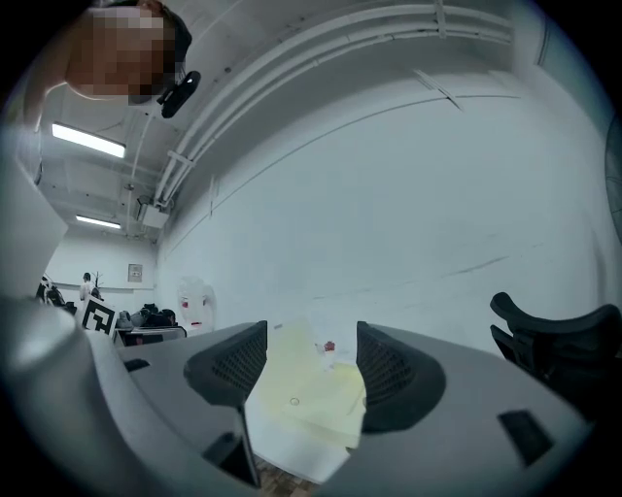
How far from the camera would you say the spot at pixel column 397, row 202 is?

About 64.4 centimeters.

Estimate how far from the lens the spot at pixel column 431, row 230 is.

Approximately 55.3 centimeters.

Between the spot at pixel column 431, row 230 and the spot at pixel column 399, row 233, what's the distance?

I'd say 14.6 centimeters.

